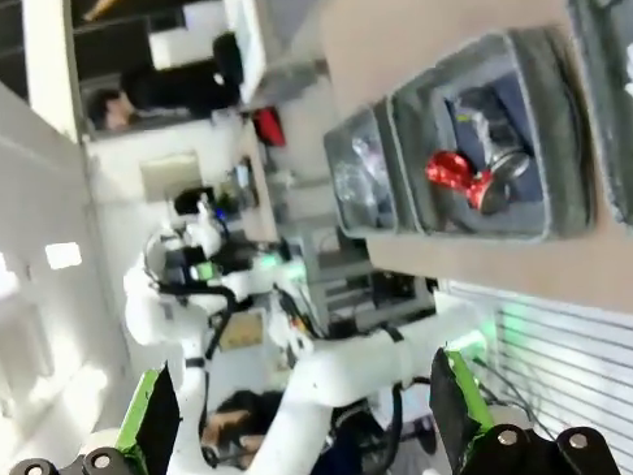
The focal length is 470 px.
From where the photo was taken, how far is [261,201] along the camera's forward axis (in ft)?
7.573

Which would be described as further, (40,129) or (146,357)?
(146,357)

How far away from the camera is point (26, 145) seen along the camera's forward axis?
378.1cm

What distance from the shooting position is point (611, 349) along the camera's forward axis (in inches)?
24.00

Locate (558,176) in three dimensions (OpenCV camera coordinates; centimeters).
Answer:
(23.8, -6.0, 42.6)

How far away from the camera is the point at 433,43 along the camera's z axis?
666 mm

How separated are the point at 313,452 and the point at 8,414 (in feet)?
7.145

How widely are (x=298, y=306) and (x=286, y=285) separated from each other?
0.392 ft

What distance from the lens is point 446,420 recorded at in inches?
4.73

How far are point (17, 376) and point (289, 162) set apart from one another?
11.190 ft

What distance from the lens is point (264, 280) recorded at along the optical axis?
7.846ft

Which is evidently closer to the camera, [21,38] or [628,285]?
[628,285]

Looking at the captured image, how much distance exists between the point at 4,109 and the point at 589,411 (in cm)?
436.0

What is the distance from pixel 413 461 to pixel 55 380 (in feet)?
9.501

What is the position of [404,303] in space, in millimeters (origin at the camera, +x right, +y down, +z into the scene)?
(494, 367, 2610)

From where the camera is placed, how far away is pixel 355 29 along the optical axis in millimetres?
910

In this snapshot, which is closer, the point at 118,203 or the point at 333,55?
the point at 333,55

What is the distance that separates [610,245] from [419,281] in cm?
224.3

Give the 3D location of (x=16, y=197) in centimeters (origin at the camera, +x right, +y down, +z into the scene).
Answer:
(-238.9, -33.4, 327.7)

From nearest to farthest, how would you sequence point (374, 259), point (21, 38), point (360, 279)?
point (374, 259), point (360, 279), point (21, 38)

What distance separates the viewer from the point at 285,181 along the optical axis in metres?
2.380

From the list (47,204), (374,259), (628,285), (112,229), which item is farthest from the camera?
(112,229)

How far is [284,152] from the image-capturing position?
5.113m
